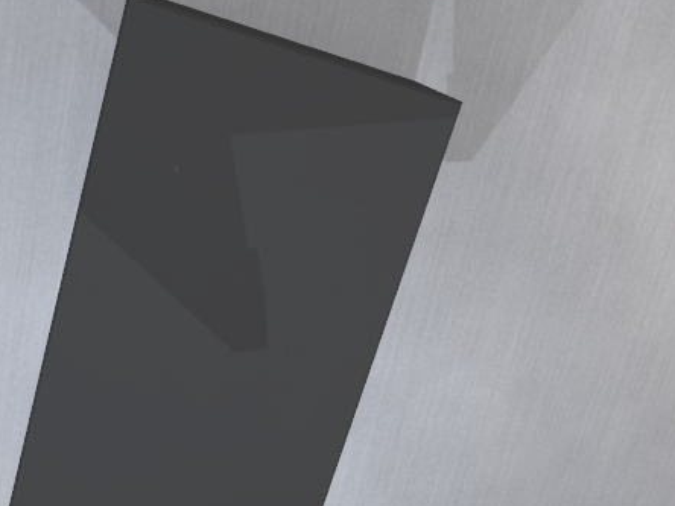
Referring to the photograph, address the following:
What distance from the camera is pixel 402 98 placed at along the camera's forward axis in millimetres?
117

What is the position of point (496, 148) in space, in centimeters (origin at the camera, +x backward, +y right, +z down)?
(-16.1, 3.1, -2.1)

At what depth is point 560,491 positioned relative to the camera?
0.184 m

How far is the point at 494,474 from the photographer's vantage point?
0.595 ft

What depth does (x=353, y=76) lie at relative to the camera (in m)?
0.115

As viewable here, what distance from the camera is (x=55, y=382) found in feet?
0.407

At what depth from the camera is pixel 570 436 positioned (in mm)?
181

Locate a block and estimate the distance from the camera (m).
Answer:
[219, 298], 0.123 m

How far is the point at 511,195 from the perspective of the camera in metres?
0.164

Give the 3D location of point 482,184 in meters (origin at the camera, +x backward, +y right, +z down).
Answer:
(-0.163, 0.029, -0.014)

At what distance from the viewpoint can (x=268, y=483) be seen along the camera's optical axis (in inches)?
5.20
